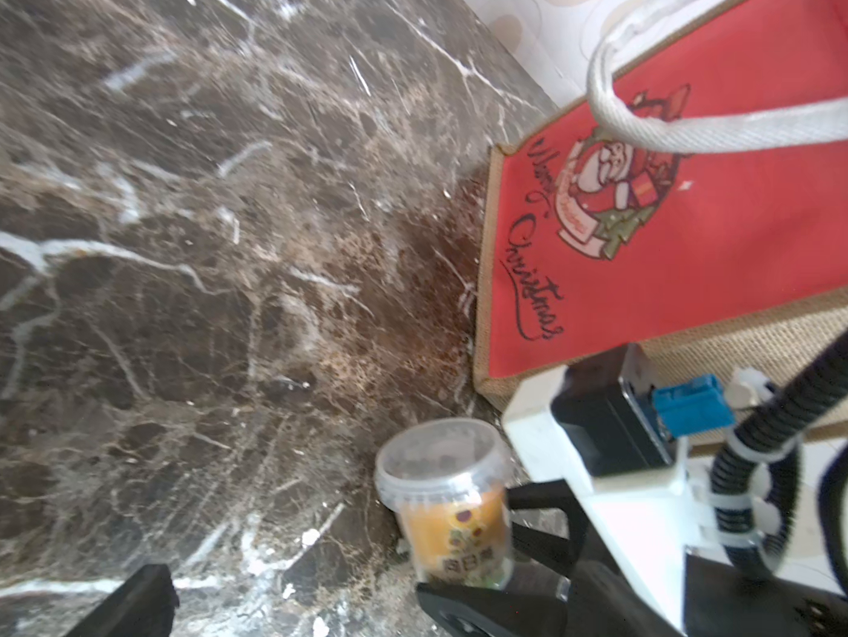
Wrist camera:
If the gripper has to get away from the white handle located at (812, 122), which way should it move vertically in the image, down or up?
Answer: down
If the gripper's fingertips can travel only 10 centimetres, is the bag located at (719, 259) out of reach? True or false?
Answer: true
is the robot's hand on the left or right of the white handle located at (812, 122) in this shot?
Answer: left
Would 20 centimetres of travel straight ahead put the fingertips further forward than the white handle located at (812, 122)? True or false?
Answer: true
